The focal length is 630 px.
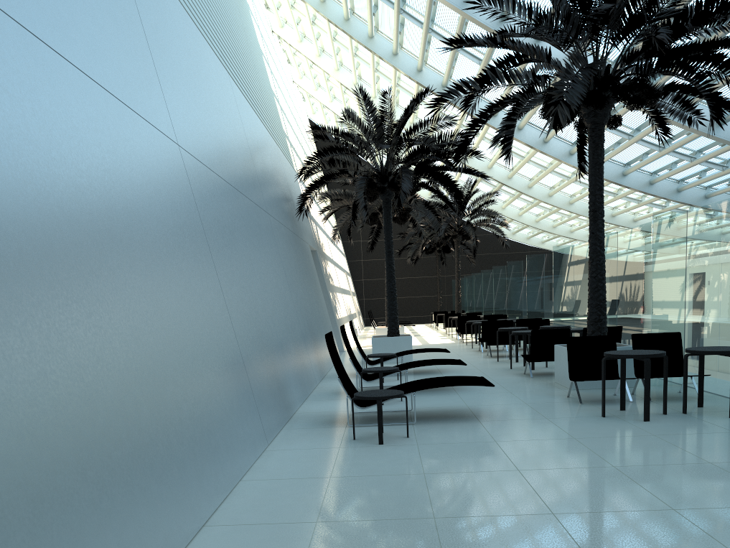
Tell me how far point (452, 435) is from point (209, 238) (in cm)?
340

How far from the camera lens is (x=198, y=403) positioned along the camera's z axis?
487 centimetres

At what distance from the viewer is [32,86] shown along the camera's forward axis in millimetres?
3870

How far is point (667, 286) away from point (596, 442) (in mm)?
4489

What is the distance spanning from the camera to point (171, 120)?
684 centimetres

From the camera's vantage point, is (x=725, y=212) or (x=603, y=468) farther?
(x=725, y=212)

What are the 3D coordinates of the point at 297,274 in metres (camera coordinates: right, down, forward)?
(-1.44, 0.02, 13.57)

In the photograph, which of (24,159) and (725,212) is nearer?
(24,159)

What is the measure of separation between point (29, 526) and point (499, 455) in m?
4.33

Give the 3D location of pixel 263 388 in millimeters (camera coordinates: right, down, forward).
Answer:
(-1196, 1332, 7219)

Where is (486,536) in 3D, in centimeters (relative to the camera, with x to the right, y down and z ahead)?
(77, 164, 373)

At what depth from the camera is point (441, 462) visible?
5597 mm

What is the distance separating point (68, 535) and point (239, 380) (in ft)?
12.0

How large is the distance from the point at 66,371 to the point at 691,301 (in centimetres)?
901

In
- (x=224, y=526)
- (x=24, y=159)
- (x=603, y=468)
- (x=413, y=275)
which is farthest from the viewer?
(x=413, y=275)

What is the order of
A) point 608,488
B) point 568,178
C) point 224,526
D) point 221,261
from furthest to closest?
point 568,178
point 221,261
point 608,488
point 224,526

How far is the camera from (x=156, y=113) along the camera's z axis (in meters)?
6.34

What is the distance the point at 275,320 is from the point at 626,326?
6849mm

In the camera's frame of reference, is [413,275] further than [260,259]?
Yes

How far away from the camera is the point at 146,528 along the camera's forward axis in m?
3.35

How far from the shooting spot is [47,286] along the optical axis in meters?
3.23

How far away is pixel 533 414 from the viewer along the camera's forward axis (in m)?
7.80

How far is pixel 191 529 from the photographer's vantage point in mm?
3939
